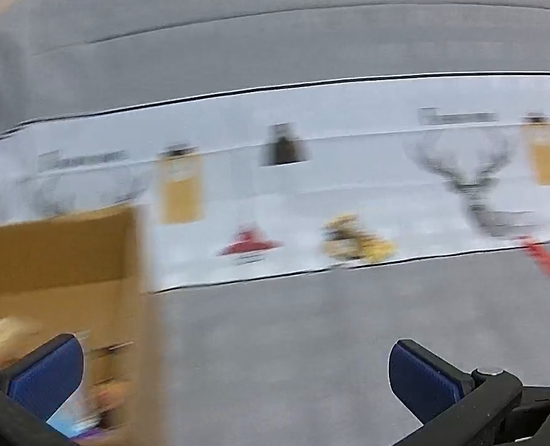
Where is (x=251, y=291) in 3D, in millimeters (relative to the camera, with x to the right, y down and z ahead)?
(-30, 89, 611)

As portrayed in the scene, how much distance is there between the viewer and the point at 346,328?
53.5cm

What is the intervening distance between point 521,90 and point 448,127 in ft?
0.513

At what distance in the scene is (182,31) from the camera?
0.695 m

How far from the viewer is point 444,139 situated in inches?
28.21

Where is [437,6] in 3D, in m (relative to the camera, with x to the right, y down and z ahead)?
(0.273, -0.356, 0.689)

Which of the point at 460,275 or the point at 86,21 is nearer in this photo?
the point at 460,275

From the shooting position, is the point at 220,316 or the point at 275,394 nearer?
the point at 275,394

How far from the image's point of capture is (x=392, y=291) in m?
0.584

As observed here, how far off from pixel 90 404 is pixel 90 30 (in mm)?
586

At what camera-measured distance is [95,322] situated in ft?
1.703

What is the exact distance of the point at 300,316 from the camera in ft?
1.832

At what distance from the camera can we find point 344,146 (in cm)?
71.8

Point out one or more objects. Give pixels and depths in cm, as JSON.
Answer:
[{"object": "yellow-gold wrapped snack", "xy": [357, 239], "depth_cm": 67.2}]

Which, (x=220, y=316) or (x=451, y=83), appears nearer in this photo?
(x=220, y=316)

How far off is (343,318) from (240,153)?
30.8 centimetres

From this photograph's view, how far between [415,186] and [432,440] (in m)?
0.692

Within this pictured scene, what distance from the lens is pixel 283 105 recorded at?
2.328ft
